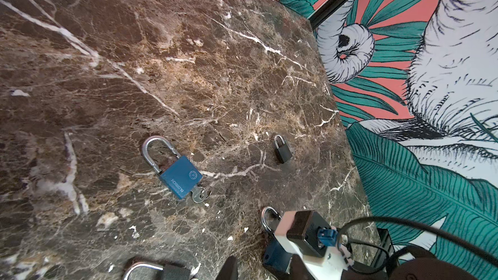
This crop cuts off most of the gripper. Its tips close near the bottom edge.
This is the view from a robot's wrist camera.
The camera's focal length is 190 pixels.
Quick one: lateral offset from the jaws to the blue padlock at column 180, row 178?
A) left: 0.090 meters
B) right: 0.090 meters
A
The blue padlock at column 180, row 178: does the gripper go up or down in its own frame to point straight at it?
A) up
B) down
B
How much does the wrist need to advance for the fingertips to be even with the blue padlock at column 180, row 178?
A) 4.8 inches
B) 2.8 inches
A
